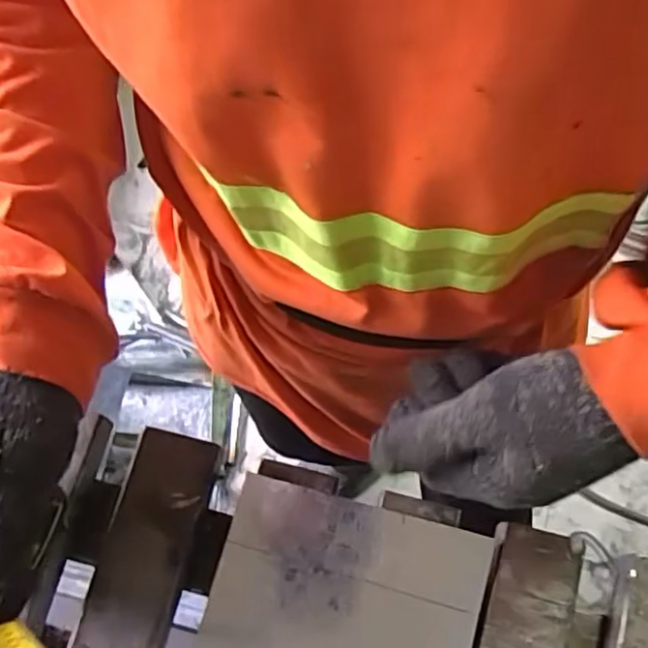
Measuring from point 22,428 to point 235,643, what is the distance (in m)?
0.165

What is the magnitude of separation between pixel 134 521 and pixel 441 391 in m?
0.199

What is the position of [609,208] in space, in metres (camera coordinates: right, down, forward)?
(0.130, -0.048, 0.324)

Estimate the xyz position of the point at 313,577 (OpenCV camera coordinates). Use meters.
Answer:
(-0.006, 0.150, 0.374)

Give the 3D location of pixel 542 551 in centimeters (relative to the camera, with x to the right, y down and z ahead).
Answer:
(12.8, 13.5, 37.5)

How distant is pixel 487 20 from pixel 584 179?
0.098 meters

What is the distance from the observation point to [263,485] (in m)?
0.391

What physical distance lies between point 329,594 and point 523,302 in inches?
7.75

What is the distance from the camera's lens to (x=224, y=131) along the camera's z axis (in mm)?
288

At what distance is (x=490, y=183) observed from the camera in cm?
27.6

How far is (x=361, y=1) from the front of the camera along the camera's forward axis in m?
0.224

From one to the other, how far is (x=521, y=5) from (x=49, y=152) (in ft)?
0.811

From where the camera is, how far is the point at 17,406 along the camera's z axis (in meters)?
0.316

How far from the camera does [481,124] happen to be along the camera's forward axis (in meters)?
0.250

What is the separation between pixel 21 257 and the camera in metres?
0.345

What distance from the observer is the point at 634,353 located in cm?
29.3

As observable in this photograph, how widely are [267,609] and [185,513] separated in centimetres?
7.7

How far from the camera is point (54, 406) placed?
328 millimetres
